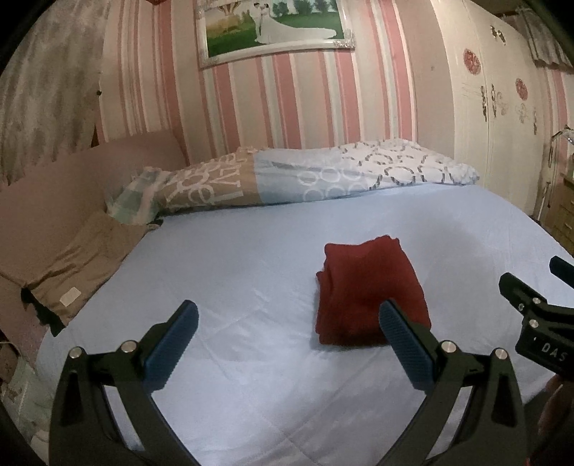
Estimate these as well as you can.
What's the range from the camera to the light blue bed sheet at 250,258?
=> approx. 62.8 cm
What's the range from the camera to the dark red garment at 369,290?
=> approx. 36.8 cm
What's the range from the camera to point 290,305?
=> approx. 45.1 cm
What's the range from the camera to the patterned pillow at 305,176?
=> approx. 96.6 cm
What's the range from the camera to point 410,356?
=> approx. 7.3 cm
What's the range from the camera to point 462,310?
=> approx. 33.7 cm
